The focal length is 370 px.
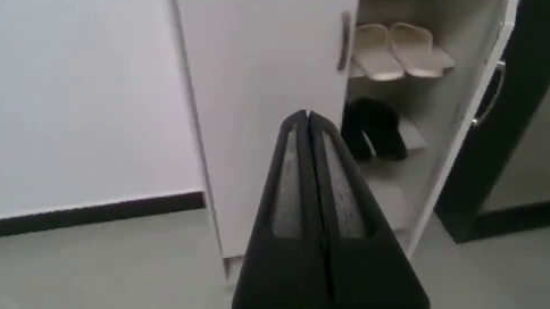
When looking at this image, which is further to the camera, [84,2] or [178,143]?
[178,143]

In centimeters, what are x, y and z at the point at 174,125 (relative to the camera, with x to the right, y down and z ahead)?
(-23.2, -6.7, 85.7)

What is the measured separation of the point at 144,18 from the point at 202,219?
548 millimetres

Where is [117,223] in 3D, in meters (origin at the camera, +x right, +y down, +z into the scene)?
(-0.427, 0.185, 1.014)

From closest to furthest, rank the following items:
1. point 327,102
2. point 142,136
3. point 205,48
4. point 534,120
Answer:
point 205,48, point 327,102, point 534,120, point 142,136

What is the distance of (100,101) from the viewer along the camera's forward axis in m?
0.782

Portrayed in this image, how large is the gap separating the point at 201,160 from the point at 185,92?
0.417ft

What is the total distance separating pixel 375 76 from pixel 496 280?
68.1 cm

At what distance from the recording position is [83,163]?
88.2cm

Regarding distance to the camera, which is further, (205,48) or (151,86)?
(151,86)

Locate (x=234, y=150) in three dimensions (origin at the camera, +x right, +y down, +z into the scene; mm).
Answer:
(-64, -7, 587)

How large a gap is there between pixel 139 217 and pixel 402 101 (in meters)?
0.751

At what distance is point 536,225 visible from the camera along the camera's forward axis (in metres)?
1.017

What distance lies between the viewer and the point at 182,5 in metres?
0.417

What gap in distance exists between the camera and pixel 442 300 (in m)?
0.892

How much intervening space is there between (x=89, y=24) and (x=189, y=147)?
34.8cm

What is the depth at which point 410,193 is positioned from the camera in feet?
2.878

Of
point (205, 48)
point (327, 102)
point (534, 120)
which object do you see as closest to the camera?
point (205, 48)

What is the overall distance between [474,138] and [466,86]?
266 millimetres

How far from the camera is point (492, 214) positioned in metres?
0.956

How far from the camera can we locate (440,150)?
2.354 feet

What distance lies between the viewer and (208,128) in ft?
1.783

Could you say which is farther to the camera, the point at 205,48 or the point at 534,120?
the point at 534,120
